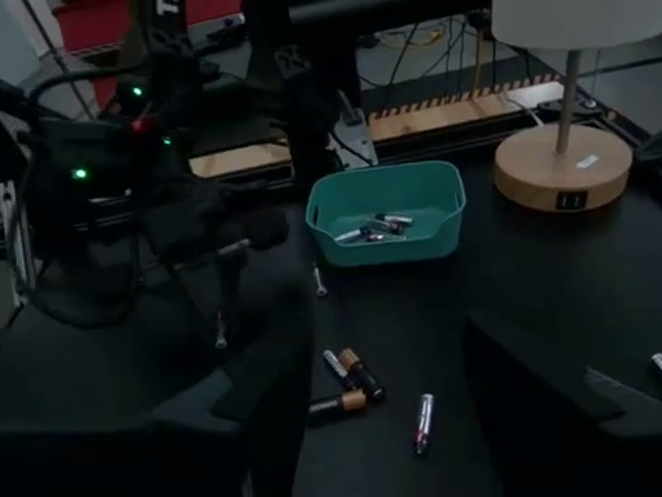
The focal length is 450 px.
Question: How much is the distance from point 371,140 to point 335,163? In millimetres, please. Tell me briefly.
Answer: Between point 371,140 and point 335,163, the distance is 120 millimetres.

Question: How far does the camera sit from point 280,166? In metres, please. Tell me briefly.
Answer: Seen from the camera, point 280,166 lies at a depth of 0.64 metres.

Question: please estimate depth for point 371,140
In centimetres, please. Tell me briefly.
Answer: The range from the camera to point 371,140 is 68 centimetres.

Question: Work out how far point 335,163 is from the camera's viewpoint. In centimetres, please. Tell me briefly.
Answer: The distance from the camera to point 335,163 is 59 centimetres.

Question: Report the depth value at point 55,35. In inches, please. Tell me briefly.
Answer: Relative to the camera, point 55,35 sits at a depth of 97 inches.

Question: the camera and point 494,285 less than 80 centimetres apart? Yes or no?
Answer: Yes.

